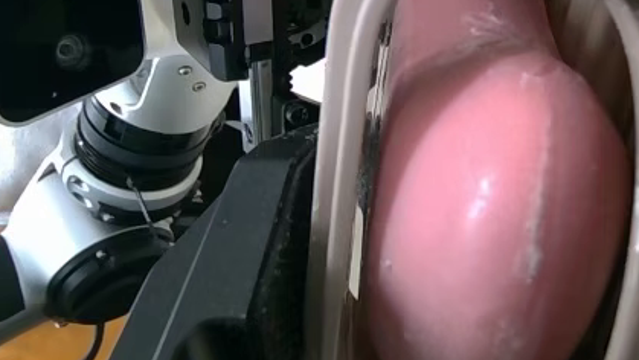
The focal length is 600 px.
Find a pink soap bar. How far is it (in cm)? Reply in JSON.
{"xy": [504, 194], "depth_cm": 5.5}
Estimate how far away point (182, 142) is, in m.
0.266
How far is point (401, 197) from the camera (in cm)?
6.2
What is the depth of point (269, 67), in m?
0.154
